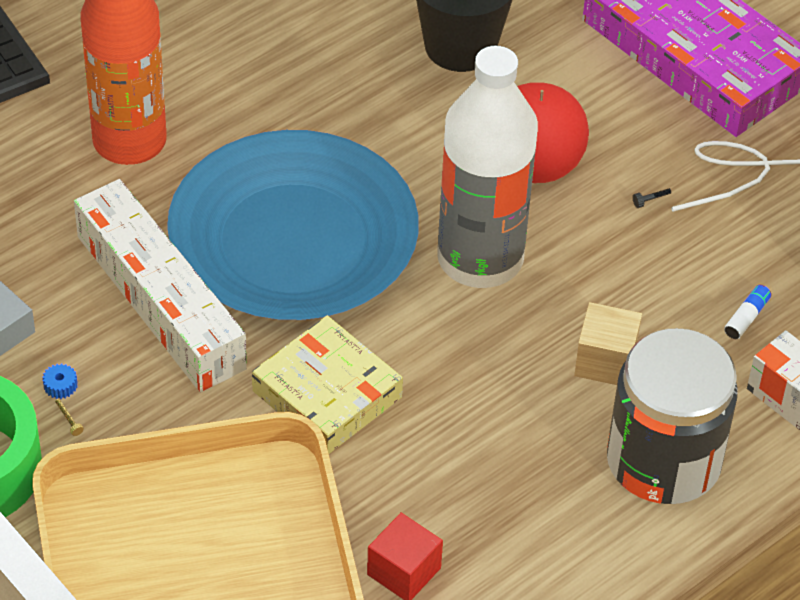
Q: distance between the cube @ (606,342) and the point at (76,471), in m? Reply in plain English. Straight line: 0.40 meters.
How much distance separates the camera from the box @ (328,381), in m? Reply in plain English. 1.84 meters, roughly.
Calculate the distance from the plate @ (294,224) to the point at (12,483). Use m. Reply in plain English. That's roughly 0.33 meters.
